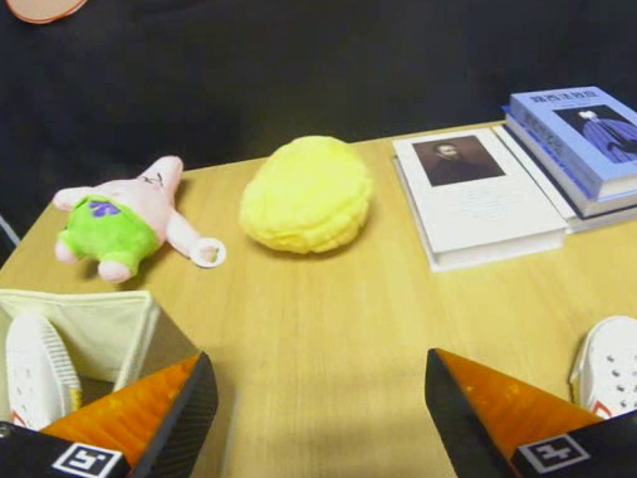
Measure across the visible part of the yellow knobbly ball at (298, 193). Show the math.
Physical size: about 14.2 cm
Edge pixels: (244, 189), (373, 200)
Apparent size = sqrt((373 - 244)^2 + (200 - 189)^2) = 129 px
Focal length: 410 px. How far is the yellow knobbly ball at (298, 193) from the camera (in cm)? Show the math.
Depth = focal length * physical size / apparent size = 410 * 14.2 / 129 = 45.1 cm
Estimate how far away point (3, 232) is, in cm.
90.2
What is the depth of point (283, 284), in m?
0.435
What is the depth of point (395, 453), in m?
0.250
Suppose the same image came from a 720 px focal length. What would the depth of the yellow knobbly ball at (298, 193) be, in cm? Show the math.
Depth = focal length * physical size / apparent size = 720 * 14.2 / 129 = 79.3 cm
